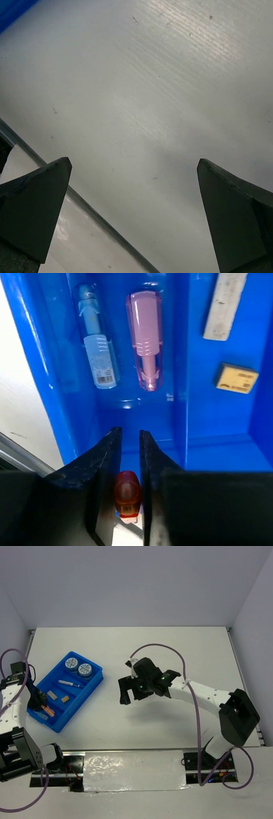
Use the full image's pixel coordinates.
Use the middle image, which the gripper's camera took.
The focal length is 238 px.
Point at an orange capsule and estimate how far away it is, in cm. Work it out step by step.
Location: (126, 489)
Opposite edges: (128, 471), (128, 523)
Size in the image = 523 − 471 = 52 px
Physical size ≈ 2.5 cm
Depth = focal length × physical size / size in the image = 238 × 2.5 / 52 = 11.4 cm
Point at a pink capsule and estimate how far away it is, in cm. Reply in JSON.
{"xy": [145, 340], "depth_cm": 18.6}
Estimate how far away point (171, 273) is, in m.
0.174
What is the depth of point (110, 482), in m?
0.097
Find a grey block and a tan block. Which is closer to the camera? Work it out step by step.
Grey block: pixel (224, 300), depth ≈ 17.6 cm
Tan block: pixel (236, 377), depth ≈ 21.2 cm
Comparison: 17.6 < 21.2
Closer to the camera: grey block
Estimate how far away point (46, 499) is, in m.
0.041
